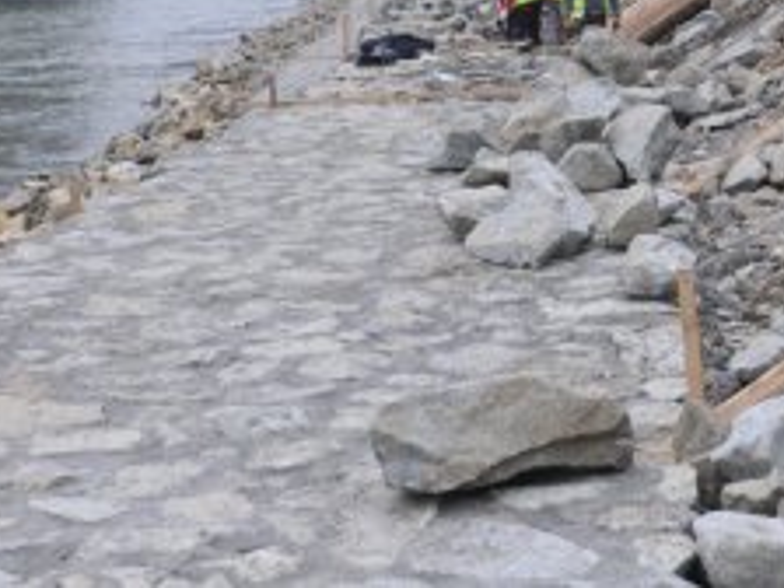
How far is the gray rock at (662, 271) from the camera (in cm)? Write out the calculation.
Opposite edges: (621, 267), (694, 267)
Actual size ≈ 32.3 cm
Size in pixels = 694 - 621 = 73 px
Focal length ≈ 1810 px
Depth = focal length * actual size / size in pixels = 1810 * 32.3 / 73 = 800.9 cm
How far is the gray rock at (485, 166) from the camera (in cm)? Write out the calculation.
Opposite edges: (462, 172), (510, 171)
Actual size ≈ 27.7 cm
Size in pixels = sqrt((510 - 462)^2 + (172 - 171)^2) = 48 px
Depth = focal length * actual size / size in pixels = 1810 * 27.7 / 48 = 1044.5 cm
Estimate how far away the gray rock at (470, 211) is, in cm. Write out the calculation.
Opposite edges: (450, 232), (502, 187)
Actual size ≈ 37.0 cm
Size in pixels = sqrt((502 - 450)^2 + (232 - 187)^2) = 69 px
Depth = focal length * actual size / size in pixels = 1810 * 37.0 / 69 = 970.6 cm
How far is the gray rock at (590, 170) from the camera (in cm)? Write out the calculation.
Opposite edges: (558, 167), (621, 167)
Actual size ≈ 36.3 cm
Size in pixels = 621 - 558 = 63 px
Depth = focal length * actual size / size in pixels = 1810 * 36.3 / 63 = 1042.9 cm
